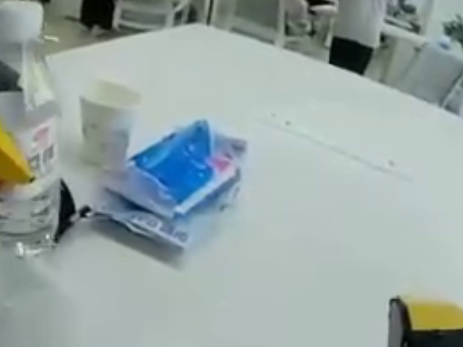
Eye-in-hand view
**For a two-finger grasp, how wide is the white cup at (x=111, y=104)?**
0.056 m

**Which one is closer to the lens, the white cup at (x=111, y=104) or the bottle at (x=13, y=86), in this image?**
the bottle

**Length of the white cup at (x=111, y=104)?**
0.100 m

